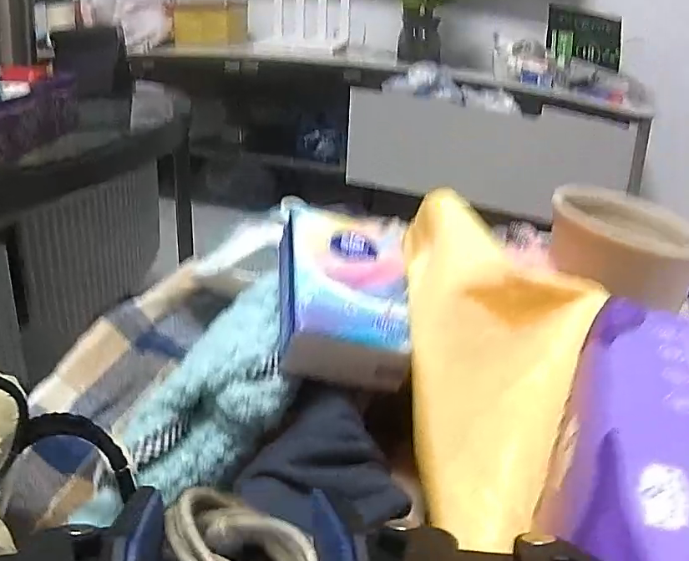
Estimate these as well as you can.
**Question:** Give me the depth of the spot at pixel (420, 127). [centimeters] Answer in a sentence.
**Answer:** The camera sees the spot at pixel (420, 127) at a depth of 122.3 cm.

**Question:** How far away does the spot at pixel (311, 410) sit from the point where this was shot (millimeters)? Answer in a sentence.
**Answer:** From the viewpoint of this photo, the spot at pixel (311, 410) is 204 mm away.

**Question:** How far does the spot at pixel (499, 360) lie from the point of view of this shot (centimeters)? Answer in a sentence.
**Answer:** The z-distance from the camera to the spot at pixel (499, 360) is 20.7 cm.

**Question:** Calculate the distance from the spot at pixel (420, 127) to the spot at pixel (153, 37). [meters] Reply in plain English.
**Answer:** Straight-line distance, the spot at pixel (420, 127) to the spot at pixel (153, 37): 0.773 m.

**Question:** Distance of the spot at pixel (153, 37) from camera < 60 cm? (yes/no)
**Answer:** No

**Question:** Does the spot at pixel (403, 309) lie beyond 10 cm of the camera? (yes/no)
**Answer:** Yes

